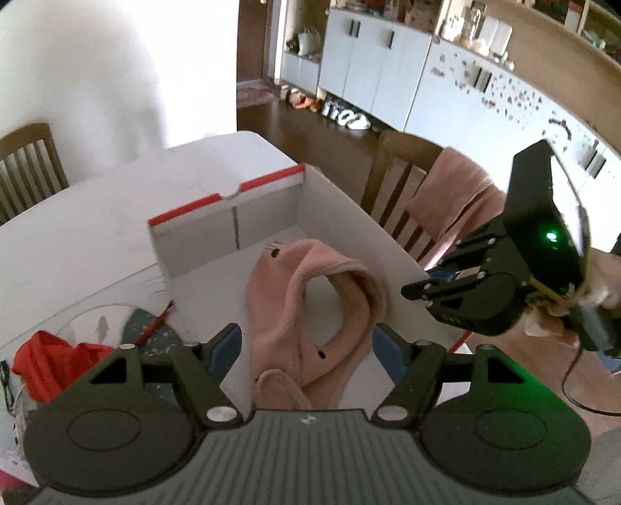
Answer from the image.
<question>distance from camera to the white counter at 78,248?
(A) 0.364 m
(B) 0.077 m
(C) 0.167 m
(D) 0.035 m</question>
<answer>A</answer>
<question>Estimate depth: the surface at 92,90.
(A) 0.440 m
(B) 0.744 m</question>
<answer>B</answer>
<question>How long would a straight line from the white counter at 78,248 to the surface at 92,90 be?
(A) 0.871 m
(B) 0.451 m
(C) 0.121 m
(D) 0.233 m</question>
<answer>A</answer>
